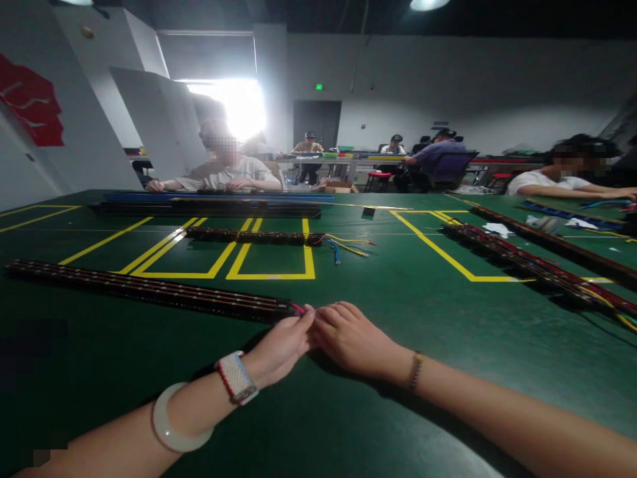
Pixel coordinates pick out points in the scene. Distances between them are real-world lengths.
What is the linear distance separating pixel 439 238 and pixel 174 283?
2.500ft

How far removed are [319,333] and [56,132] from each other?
192.9 centimetres

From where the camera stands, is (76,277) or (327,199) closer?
(76,277)

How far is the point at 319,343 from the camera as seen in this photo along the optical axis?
0.30 metres

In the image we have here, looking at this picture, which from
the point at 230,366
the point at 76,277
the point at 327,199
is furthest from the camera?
the point at 327,199

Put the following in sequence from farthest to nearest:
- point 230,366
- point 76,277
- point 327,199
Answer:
point 327,199 > point 76,277 > point 230,366

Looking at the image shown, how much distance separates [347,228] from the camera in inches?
29.33

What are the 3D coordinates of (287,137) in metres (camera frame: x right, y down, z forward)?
(-0.758, -3.220, 4.915)

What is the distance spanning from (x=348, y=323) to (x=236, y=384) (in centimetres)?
16.3

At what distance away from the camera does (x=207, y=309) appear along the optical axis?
1.181 ft

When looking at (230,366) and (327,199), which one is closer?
(230,366)

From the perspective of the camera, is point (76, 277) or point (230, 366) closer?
point (230, 366)

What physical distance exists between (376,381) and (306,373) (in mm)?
94

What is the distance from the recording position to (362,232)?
0.72 m

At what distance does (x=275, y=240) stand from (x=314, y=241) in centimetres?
11.7

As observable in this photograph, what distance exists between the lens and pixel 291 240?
615mm

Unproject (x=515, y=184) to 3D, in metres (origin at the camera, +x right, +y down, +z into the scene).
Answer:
(1.357, -0.504, 1.583)

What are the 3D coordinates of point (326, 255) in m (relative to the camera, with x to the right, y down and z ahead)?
(0.019, 0.058, 0.562)

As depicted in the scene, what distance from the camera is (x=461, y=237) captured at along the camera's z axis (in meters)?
0.70

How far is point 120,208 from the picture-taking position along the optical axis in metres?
0.68

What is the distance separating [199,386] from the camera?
0.22 m

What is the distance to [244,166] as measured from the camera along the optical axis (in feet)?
3.84

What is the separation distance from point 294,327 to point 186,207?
72.1 centimetres
